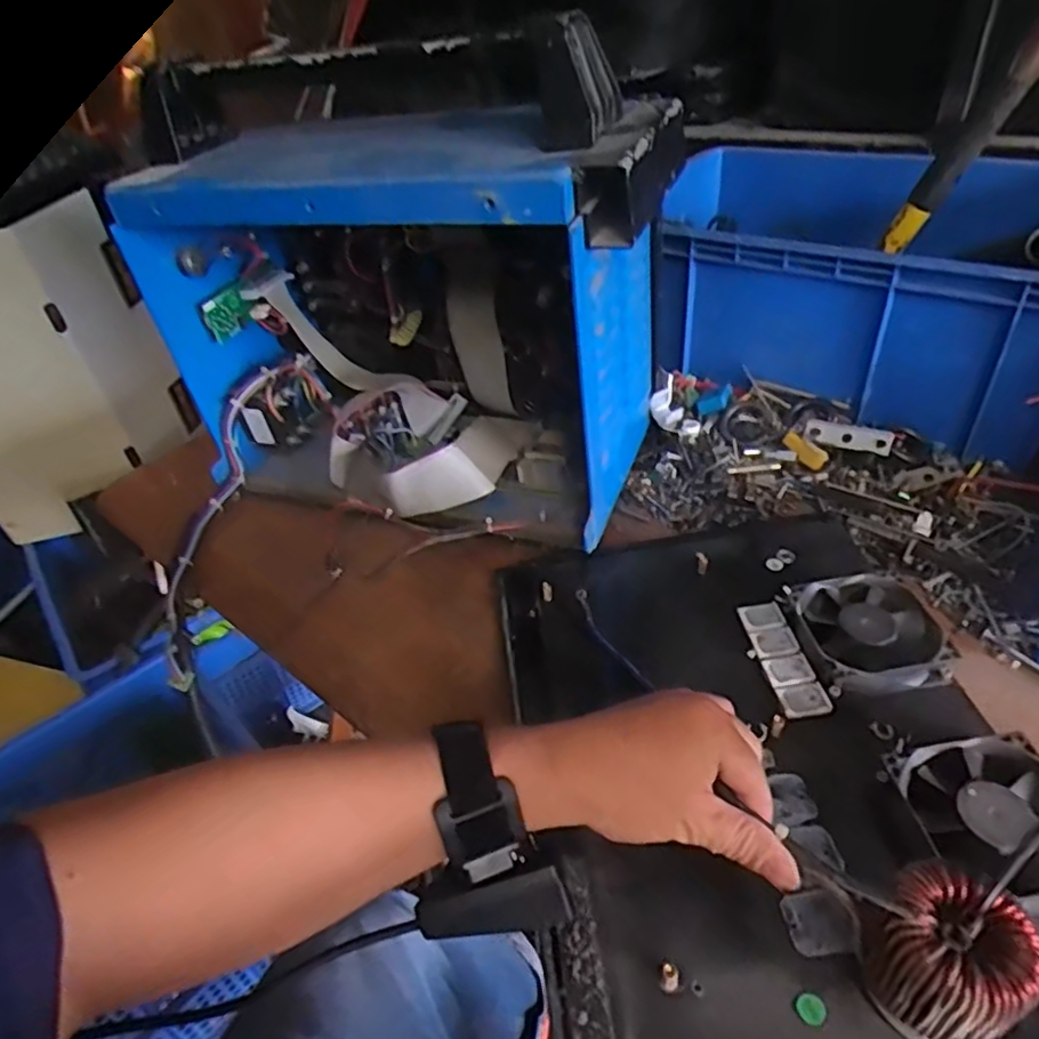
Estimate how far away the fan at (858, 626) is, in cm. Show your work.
Endpoints: (796, 635), (947, 635)
Physical size: about 9.9 cm
Apparent size = 947 - 796 = 151 px
Focal length: about 690 px
Depth = focal length * physical size / apparent size = 690 * 9.9 / 151 = 45.2 cm
